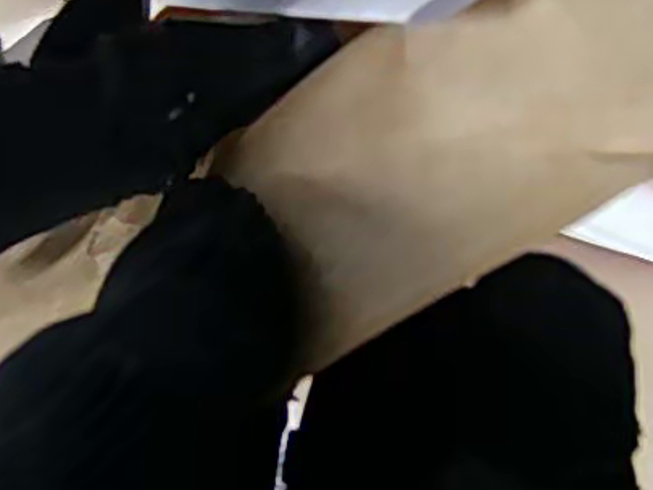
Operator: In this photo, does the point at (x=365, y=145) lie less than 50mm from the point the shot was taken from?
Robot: no
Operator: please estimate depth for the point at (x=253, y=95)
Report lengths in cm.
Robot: 12.1cm
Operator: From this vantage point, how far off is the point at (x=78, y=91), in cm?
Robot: 10.8cm
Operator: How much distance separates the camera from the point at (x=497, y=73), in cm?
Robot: 10.6cm
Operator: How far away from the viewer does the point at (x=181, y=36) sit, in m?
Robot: 0.116m
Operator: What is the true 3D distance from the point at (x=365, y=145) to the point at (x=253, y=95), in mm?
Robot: 19mm
